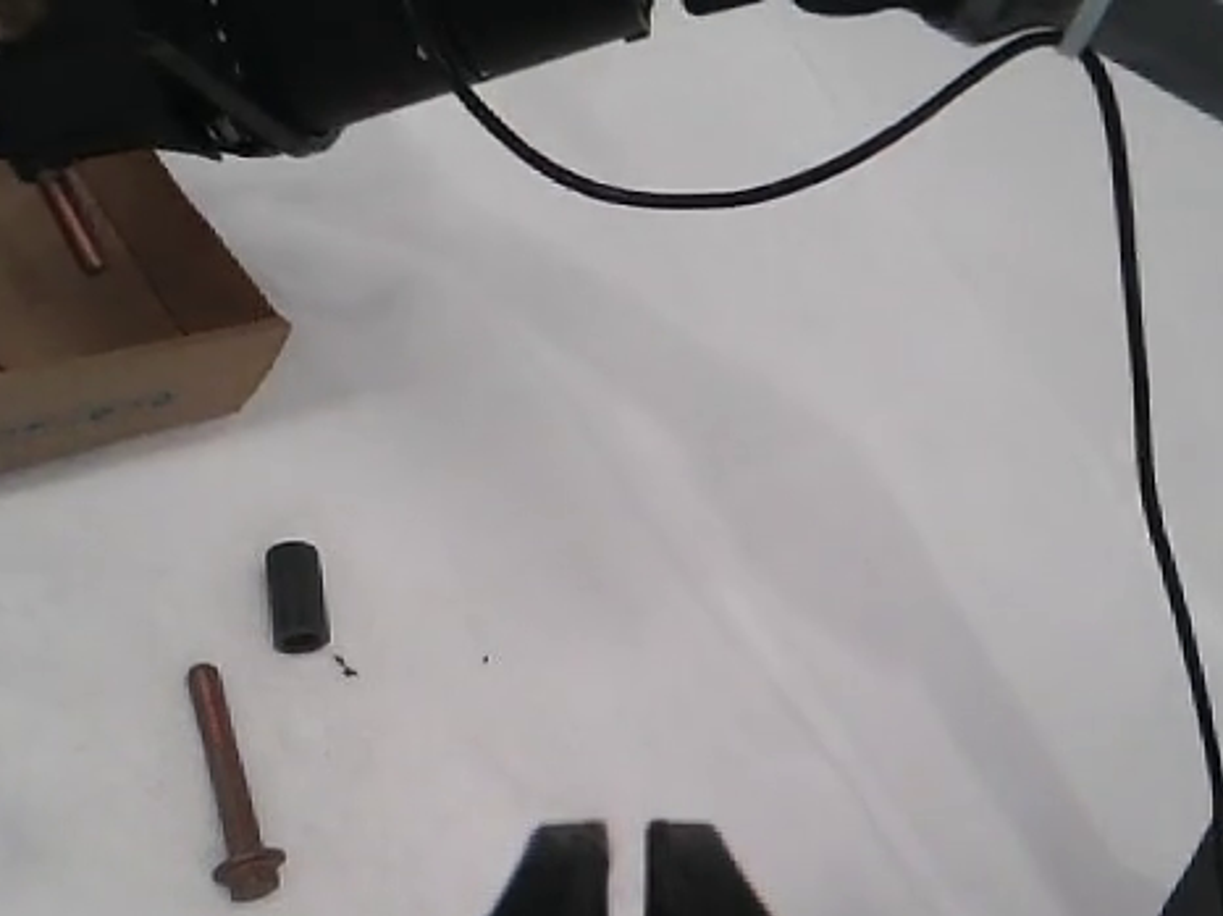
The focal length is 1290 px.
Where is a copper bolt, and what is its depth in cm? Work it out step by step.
Pixel: (250, 872)
Edges: (225, 690), (253, 898)
Size in pixels = √((253 − 225)² + (898 − 690)²) = 210 px
True size ≈ 6.5 cm
Depth = focal length × true size / size in pixels = 1290 × 6.5 / 210 = 39.9 cm
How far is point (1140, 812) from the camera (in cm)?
65.8
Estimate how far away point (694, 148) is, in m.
0.722
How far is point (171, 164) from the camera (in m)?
0.498
